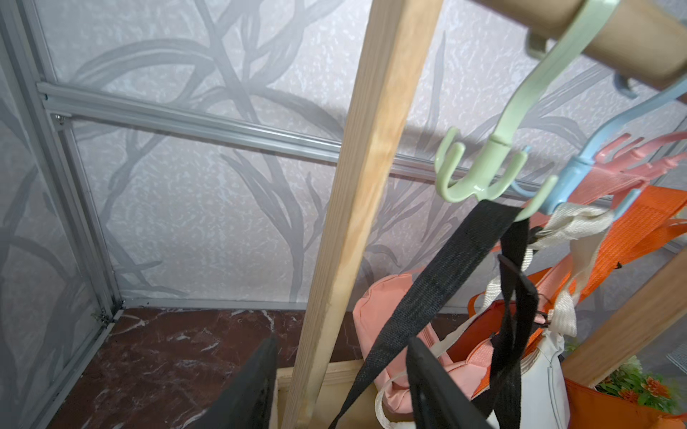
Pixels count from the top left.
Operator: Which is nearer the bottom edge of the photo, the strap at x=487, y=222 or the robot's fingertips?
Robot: the robot's fingertips
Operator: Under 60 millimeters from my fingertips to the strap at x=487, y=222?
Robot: no
